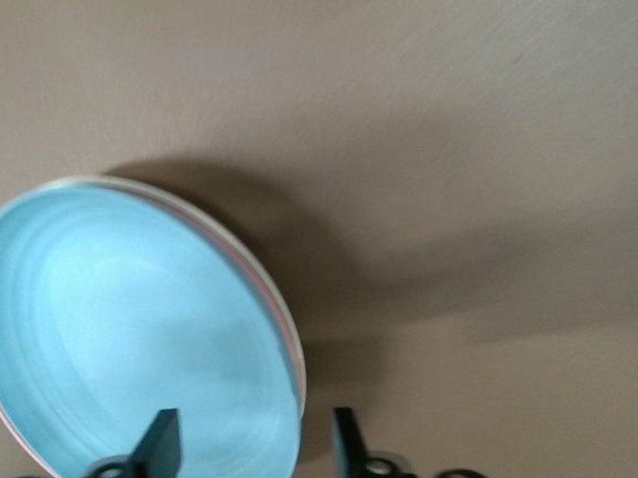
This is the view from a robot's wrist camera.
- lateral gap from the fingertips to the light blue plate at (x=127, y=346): left 3 inches
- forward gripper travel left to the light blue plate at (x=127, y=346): 3 inches
